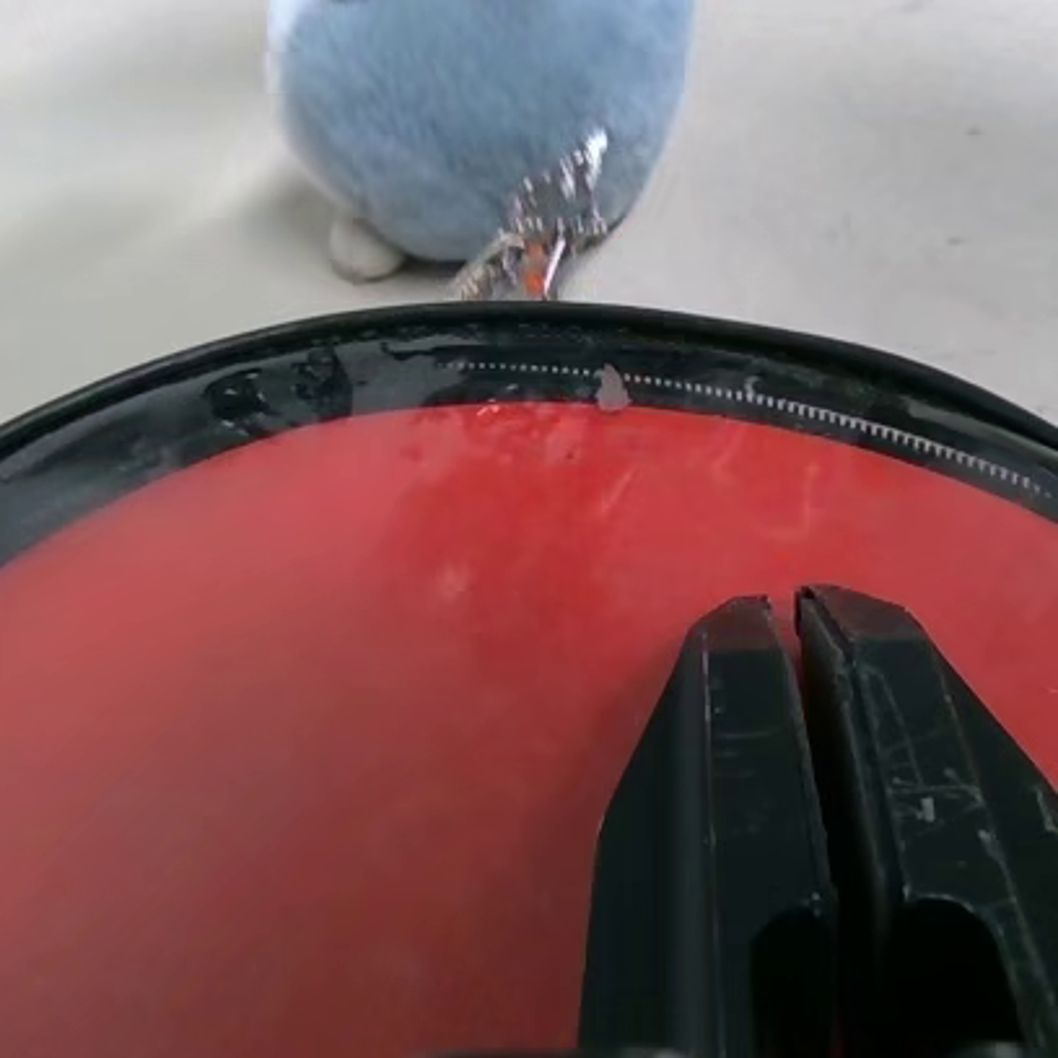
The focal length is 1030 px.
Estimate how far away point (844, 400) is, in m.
0.132
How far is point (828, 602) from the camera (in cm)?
10.2
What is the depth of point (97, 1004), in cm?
8.7
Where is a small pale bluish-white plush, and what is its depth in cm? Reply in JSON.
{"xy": [434, 86], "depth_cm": 16.3}
